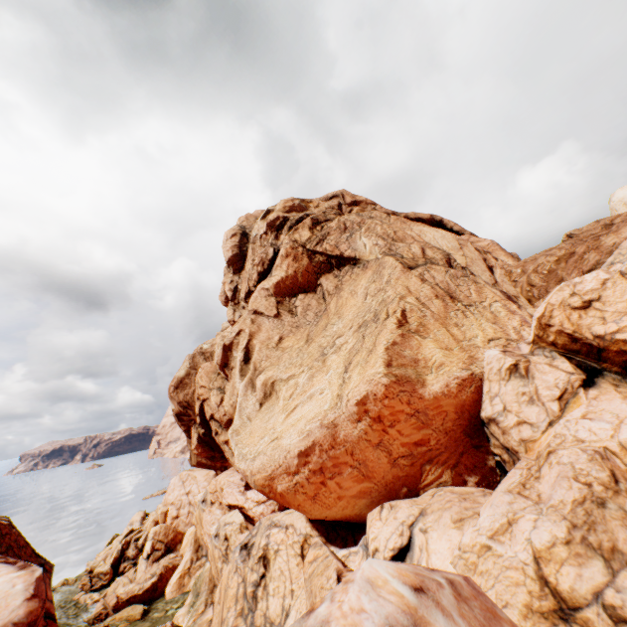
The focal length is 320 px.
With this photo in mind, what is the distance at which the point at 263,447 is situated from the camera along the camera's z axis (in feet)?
44.4

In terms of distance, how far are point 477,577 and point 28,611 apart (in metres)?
18.4

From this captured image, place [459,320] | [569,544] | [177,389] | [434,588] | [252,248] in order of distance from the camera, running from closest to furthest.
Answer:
[434,588]
[569,544]
[459,320]
[252,248]
[177,389]

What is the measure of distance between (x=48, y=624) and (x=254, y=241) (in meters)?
25.5

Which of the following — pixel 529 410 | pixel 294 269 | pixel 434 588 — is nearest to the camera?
pixel 434 588

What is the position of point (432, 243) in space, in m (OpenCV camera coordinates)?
(8.69, -5.10, 23.31)

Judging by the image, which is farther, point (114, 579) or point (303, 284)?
point (114, 579)

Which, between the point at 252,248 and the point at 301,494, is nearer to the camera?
the point at 301,494

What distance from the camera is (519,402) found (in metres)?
12.3

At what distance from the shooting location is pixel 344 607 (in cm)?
366

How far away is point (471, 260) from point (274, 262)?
555 inches

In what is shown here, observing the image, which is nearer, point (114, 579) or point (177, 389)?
point (177, 389)

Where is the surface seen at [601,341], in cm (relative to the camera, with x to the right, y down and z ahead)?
(1007, 97, 1115)

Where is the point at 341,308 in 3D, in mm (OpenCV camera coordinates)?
(1660, -308, 19272)

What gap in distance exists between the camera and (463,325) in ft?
53.4

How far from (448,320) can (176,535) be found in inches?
1685

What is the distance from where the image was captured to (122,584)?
3559cm

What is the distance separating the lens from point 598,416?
30.2ft

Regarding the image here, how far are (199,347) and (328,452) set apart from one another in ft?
85.0

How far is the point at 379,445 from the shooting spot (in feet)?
43.4

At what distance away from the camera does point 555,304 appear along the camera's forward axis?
12459mm

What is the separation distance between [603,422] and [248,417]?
1348 centimetres

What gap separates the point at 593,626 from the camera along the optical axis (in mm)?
5853
